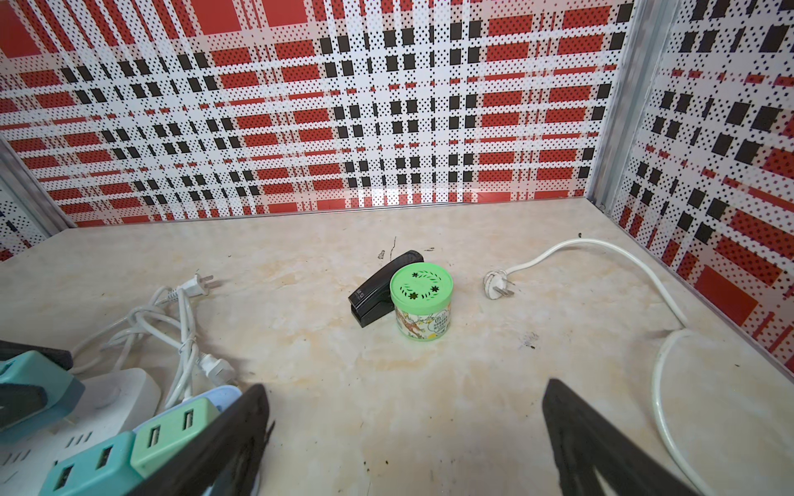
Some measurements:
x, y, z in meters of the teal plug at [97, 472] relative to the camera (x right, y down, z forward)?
(-0.173, 0.122, 0.157)
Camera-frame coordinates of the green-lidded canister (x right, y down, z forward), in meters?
(0.020, 0.044, 0.295)
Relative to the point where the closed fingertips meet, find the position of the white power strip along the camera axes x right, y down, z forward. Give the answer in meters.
(-0.249, 0.081, 0.151)
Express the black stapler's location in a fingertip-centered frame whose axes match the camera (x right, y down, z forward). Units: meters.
(-0.034, 0.009, 0.219)
